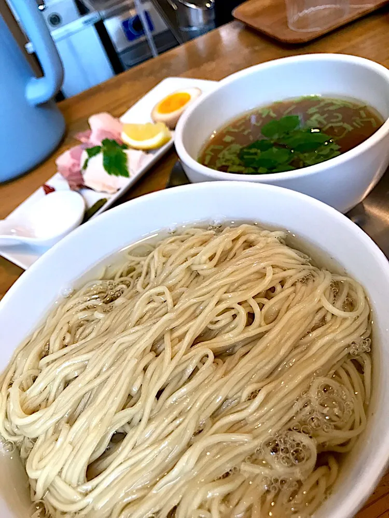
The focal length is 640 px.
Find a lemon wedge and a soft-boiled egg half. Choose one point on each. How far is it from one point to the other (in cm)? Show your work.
Lemon wedge: at (146, 135), depth ~ 53.0 cm
Soft-boiled egg half: at (174, 106), depth ~ 55.9 cm
Offset in the image plane ~ 3.8 cm
Depth offset = 55.9 - 53.0 = 2.9 cm
Straight-line distance = sqrt(offset in the image plane**2 + depth offset**2) = sqrt(3.8**2 + 2.9**2) = 4.8 cm
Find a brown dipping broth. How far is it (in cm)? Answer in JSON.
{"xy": [309, 113], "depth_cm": 47.1}
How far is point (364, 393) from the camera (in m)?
0.347
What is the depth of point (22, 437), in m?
0.363
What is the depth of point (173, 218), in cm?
42.4
